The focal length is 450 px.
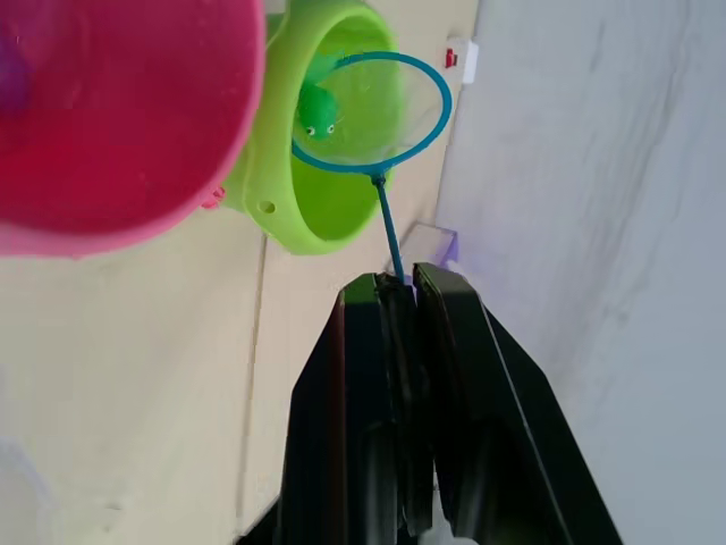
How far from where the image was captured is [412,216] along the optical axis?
0.647 metres

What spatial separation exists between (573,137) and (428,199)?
0.216 m

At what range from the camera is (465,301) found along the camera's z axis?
7.2 cm

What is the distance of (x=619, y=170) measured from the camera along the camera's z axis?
0.594 meters

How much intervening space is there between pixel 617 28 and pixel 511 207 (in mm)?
257

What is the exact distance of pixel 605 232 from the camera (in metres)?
0.624

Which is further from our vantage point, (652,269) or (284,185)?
(652,269)

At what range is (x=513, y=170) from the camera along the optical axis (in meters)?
0.656

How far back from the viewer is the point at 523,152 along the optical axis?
643 millimetres

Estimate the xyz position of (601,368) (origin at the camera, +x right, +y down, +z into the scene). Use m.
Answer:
(0.364, 0.153, 0.680)

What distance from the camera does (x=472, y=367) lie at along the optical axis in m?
0.062

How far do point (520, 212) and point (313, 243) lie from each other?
0.522 m

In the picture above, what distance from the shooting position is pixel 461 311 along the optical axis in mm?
70

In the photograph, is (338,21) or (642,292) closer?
(338,21)

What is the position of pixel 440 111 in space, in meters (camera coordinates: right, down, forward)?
(0.034, -0.068, 0.195)

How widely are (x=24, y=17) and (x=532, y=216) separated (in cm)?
63.1

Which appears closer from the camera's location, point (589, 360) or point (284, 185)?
point (284, 185)
